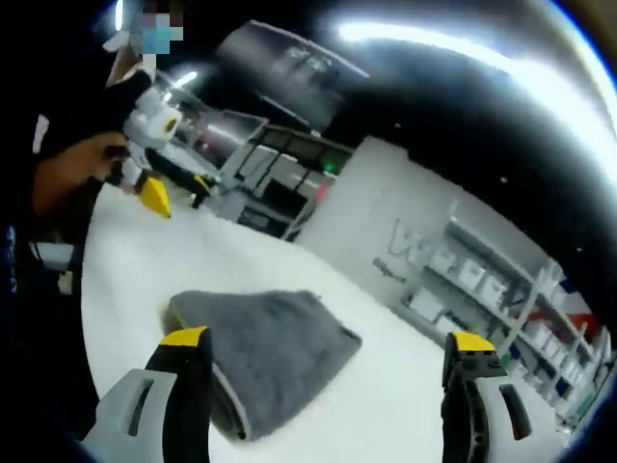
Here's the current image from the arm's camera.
The z-distance from the camera to point [397, 262] is 2.64 metres.
Out of point [407, 152] and point [450, 308], closest to the camera is point [450, 308].
Weighing point [477, 277] against point [187, 280] for camera distance, the nearer is point [187, 280].
From the lens, point [195, 230] is about 0.45 metres away.
